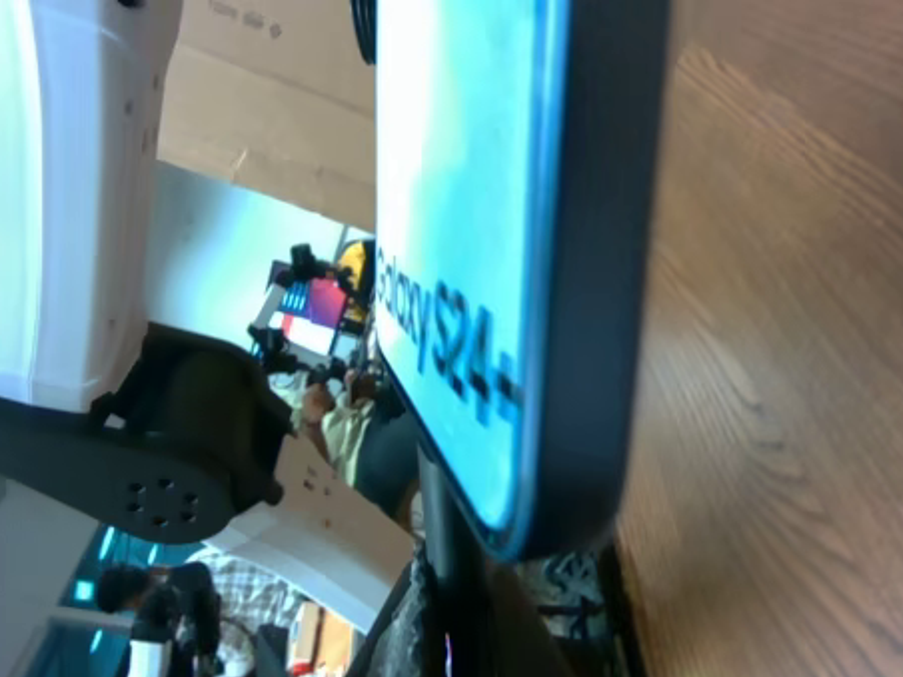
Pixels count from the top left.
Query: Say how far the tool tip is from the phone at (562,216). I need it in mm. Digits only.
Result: 68
